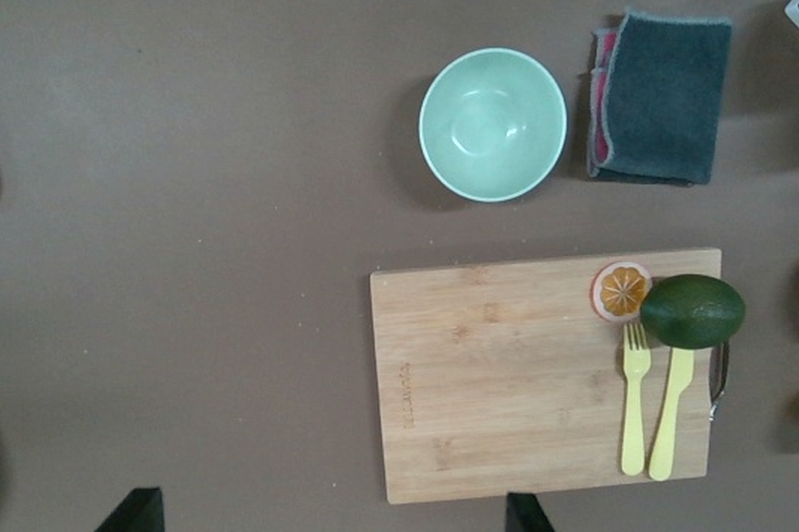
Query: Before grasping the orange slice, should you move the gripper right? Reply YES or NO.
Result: YES.
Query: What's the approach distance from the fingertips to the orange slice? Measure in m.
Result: About 0.377 metres.
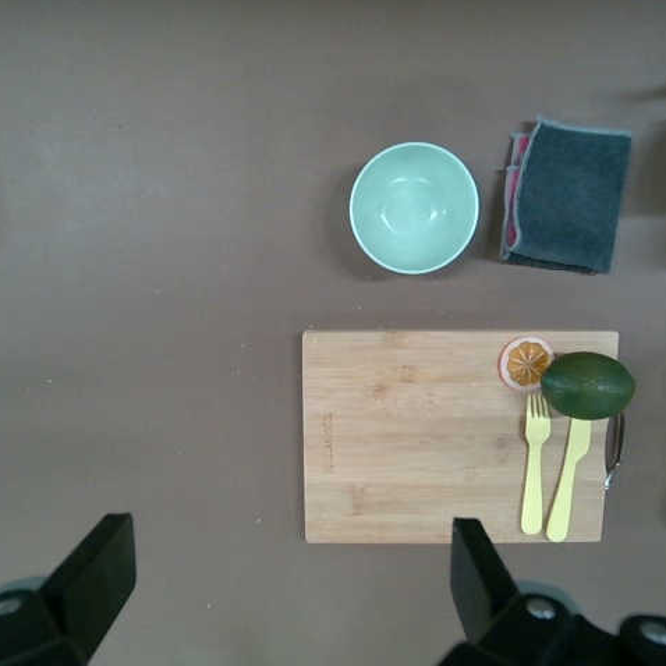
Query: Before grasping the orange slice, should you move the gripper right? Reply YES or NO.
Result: YES.
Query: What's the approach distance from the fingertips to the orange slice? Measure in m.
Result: About 0.393 metres.
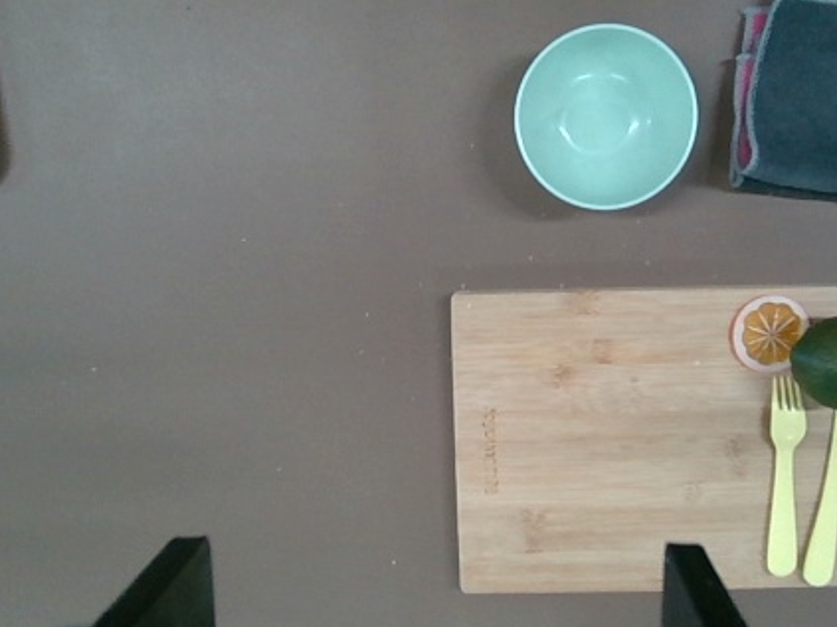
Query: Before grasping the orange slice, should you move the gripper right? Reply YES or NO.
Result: YES.
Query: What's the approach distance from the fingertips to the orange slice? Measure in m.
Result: About 0.392 metres.
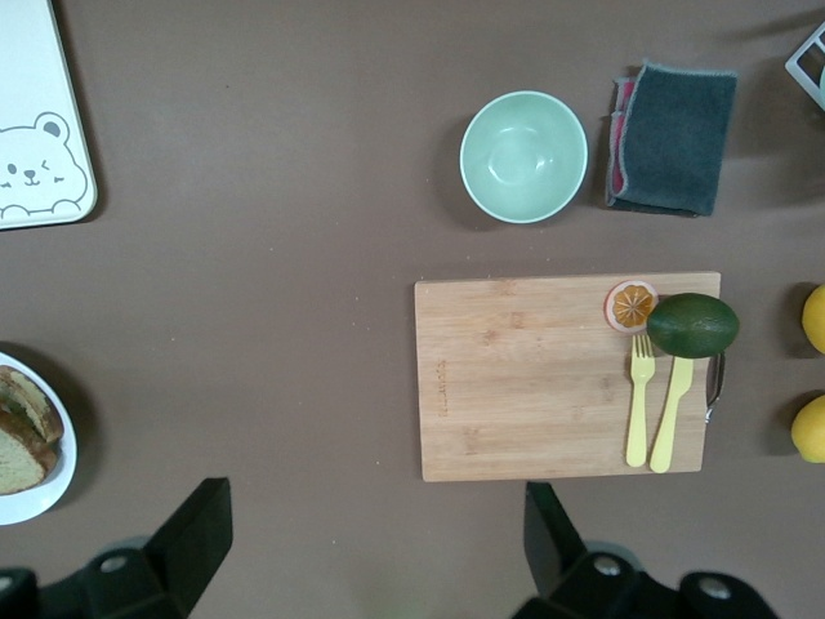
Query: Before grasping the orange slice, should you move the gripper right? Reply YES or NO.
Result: YES.
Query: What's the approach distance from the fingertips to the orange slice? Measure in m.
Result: About 0.373 metres.
